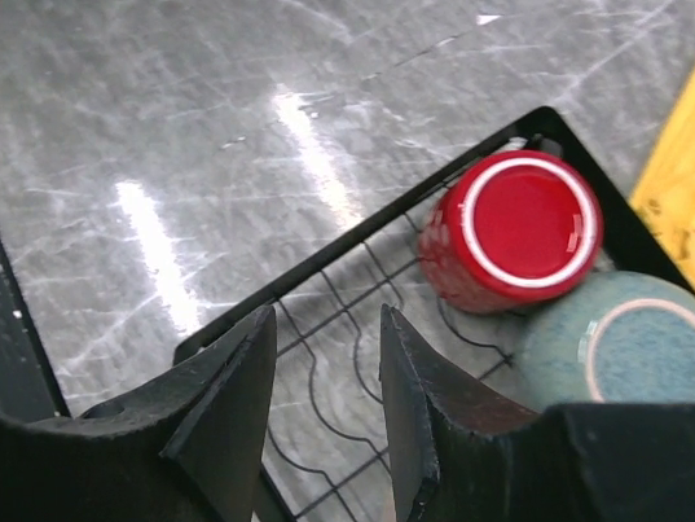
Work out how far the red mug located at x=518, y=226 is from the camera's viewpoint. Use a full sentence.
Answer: In camera coordinates, the red mug located at x=518, y=226 has a depth of 266 millimetres.
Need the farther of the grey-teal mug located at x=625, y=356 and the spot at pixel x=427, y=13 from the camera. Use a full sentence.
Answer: Between the grey-teal mug located at x=625, y=356 and the spot at pixel x=427, y=13, the object deeper in the scene is the spot at pixel x=427, y=13.
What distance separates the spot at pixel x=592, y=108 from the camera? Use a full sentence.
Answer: From where the picture was taken, the spot at pixel x=592, y=108 is about 397 millimetres away.
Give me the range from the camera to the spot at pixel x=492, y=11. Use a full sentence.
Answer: Judging by eye, the spot at pixel x=492, y=11 is 412 millimetres from the camera.
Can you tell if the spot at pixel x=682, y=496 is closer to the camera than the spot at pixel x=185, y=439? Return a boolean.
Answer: True
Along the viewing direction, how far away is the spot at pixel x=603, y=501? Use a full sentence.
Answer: From where the picture was taken, the spot at pixel x=603, y=501 is about 30 millimetres away.
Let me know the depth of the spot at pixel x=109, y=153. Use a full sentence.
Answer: From where the picture was taken, the spot at pixel x=109, y=153 is about 390 millimetres away.
